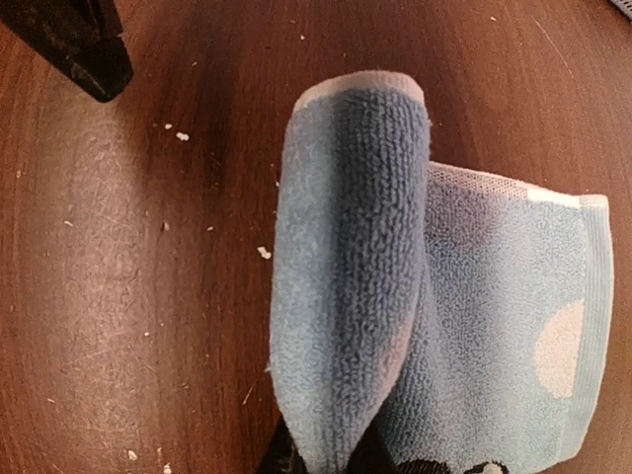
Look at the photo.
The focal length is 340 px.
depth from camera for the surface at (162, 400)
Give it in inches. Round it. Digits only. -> 4
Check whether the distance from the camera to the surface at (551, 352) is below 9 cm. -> no
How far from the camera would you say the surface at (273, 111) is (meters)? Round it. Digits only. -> 0.12
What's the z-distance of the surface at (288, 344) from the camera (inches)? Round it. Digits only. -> 3
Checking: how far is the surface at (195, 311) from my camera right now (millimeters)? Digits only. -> 101
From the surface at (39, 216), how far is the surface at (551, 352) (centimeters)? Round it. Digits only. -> 23
